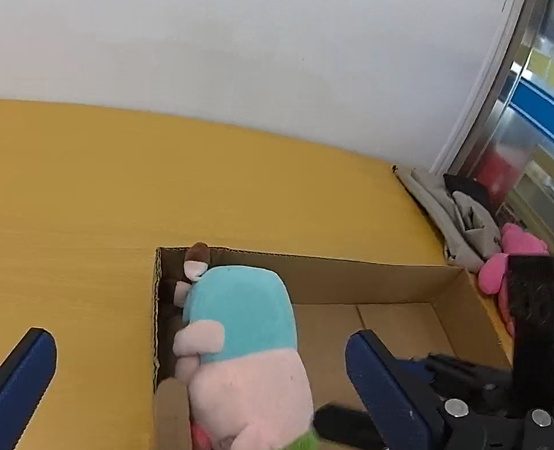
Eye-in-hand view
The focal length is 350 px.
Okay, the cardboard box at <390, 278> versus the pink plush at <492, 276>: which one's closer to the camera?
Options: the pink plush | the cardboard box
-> the cardboard box
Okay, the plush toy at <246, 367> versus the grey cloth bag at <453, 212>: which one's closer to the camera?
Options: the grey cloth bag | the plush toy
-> the plush toy
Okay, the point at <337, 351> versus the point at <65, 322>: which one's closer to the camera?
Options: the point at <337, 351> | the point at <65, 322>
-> the point at <65, 322>
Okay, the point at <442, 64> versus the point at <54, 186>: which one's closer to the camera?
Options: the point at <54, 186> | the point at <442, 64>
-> the point at <54, 186>
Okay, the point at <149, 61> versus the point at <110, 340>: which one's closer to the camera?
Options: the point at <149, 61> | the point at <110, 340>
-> the point at <110, 340>
